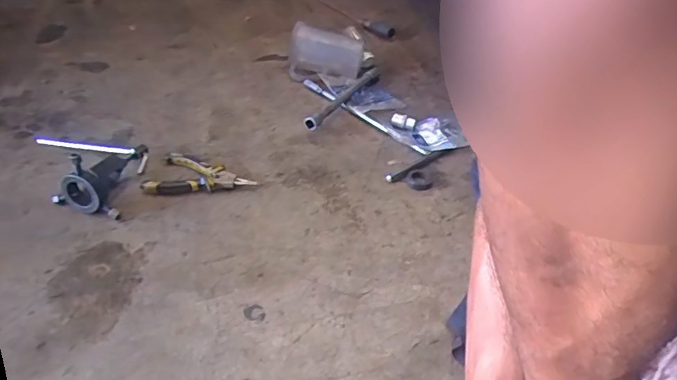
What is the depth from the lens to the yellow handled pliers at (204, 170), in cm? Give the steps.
Edges: (140, 183), (258, 183)
Actual size across the view ≈ 16.4 cm
Size in pixels = 258 - 140 = 118 px
Focal length ≈ 510 px
Depth = focal length * actual size / size in pixels = 510 * 16.4 / 118 = 70.9 cm
